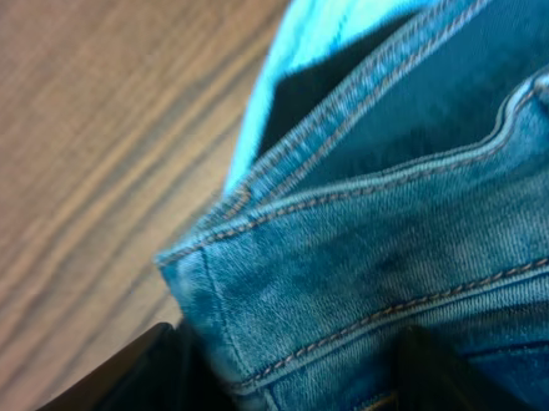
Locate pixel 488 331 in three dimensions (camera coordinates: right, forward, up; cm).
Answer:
(4.9, 9.2, -2.9)

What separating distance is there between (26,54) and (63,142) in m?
0.039

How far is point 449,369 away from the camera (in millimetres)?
70

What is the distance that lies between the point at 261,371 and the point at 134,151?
0.265 feet

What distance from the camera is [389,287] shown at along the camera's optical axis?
0.099m

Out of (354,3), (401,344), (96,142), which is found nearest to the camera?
(401,344)

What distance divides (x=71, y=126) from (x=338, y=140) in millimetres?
94

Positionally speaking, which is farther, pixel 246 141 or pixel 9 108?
pixel 9 108

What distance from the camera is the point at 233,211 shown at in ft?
0.352

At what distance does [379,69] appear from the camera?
0.362 feet

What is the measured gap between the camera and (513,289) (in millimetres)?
93

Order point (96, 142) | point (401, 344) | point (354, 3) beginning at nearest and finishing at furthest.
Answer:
point (401, 344) < point (354, 3) < point (96, 142)

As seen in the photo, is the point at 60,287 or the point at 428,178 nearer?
the point at 428,178

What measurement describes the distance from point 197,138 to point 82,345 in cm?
7.5

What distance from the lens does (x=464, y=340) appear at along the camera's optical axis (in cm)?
9.3

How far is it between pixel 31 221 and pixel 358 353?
115 mm

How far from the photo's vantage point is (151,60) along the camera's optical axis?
13.7 cm

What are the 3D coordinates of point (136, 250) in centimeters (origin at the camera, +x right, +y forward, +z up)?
(-4.4, 13.0, -1.4)

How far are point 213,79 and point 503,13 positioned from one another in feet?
0.282

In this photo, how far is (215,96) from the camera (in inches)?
5.13

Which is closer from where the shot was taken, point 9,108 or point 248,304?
point 248,304

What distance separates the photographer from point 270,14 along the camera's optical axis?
130 mm

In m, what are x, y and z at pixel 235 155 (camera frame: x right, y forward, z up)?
(-0.012, 0.125, 0.016)
